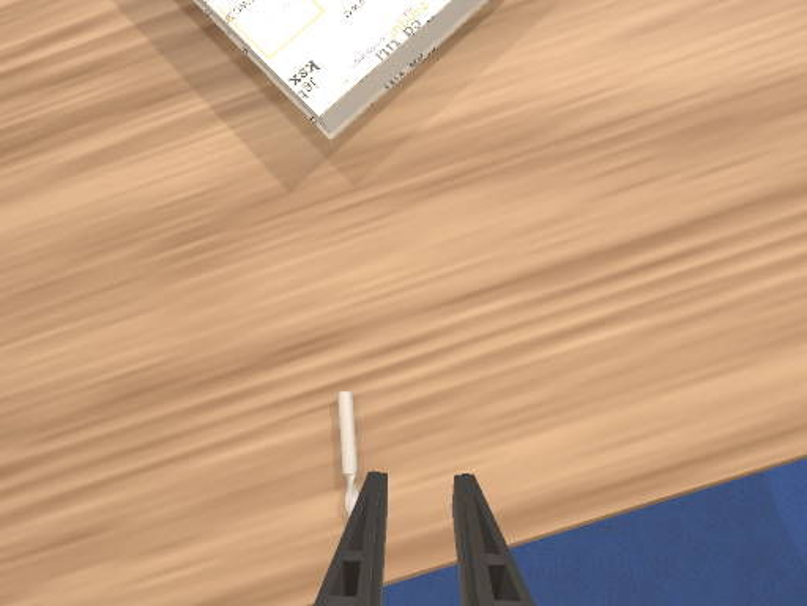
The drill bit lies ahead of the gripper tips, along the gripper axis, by 0.032 metres.
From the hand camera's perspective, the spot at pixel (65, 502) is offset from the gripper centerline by 0.042 metres down.
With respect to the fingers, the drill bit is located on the left.
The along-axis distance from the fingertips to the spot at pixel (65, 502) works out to 0.029 metres.
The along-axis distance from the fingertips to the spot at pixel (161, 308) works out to 0.066 metres.
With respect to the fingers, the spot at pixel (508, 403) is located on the right.
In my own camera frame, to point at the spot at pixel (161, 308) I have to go up.
